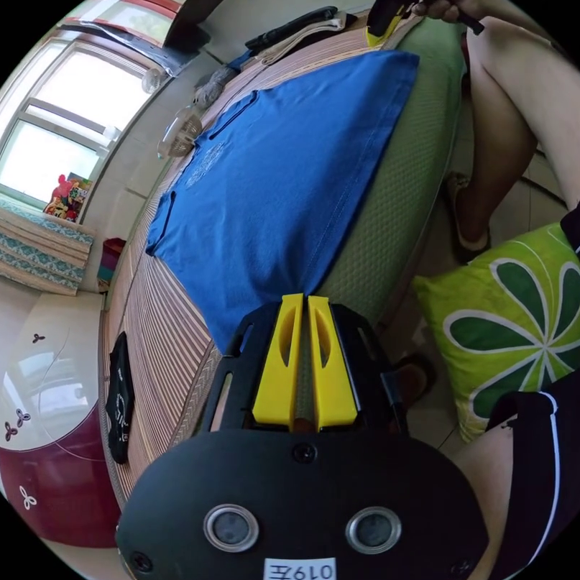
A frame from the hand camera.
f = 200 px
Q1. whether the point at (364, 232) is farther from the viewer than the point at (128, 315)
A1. No.

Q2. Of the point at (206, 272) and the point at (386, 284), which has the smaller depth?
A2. The point at (386, 284).

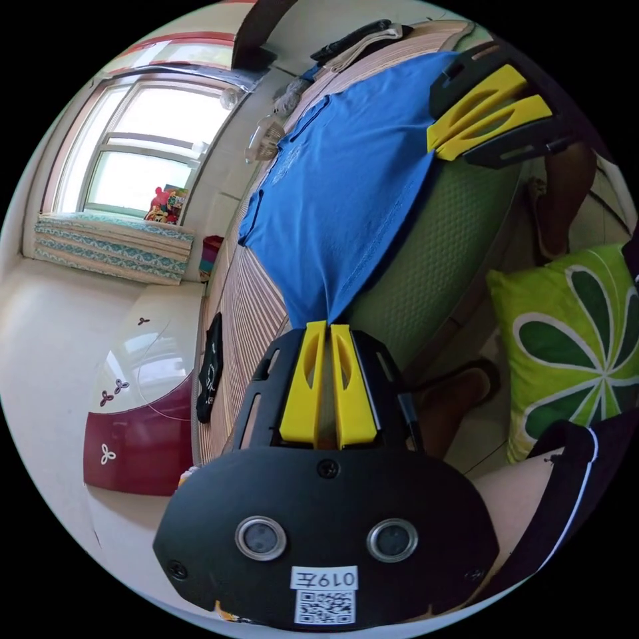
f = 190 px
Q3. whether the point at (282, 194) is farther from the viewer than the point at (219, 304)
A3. No.

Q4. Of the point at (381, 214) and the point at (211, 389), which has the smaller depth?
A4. The point at (381, 214).

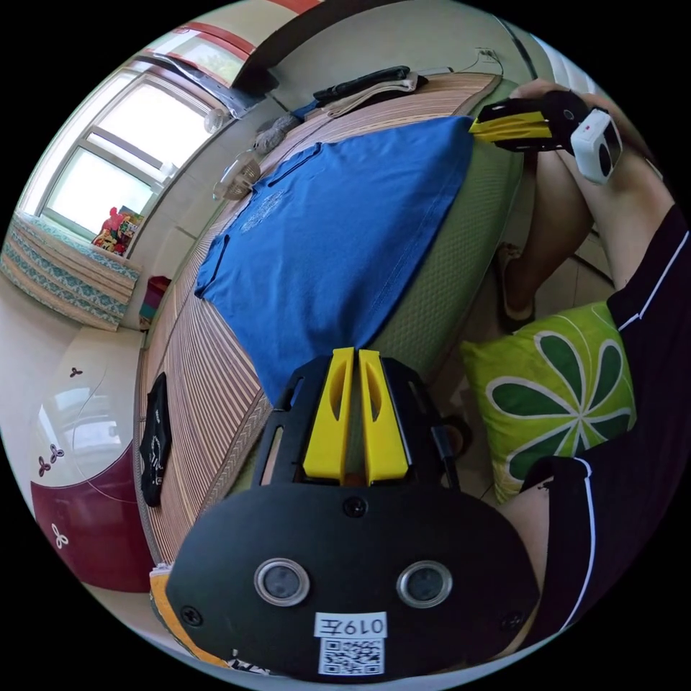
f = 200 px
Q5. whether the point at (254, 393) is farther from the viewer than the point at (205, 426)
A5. No.

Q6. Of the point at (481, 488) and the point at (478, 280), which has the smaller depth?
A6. The point at (478, 280).

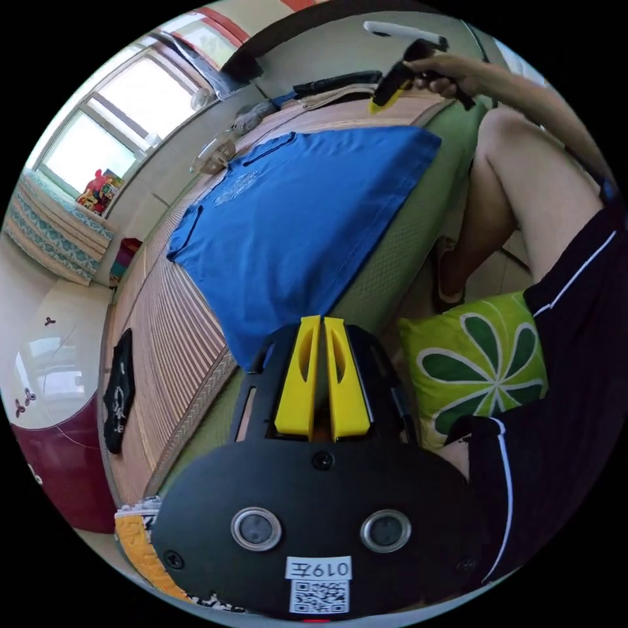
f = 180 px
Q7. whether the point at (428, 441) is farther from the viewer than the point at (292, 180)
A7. No.

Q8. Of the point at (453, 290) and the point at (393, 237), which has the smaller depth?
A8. The point at (393, 237).

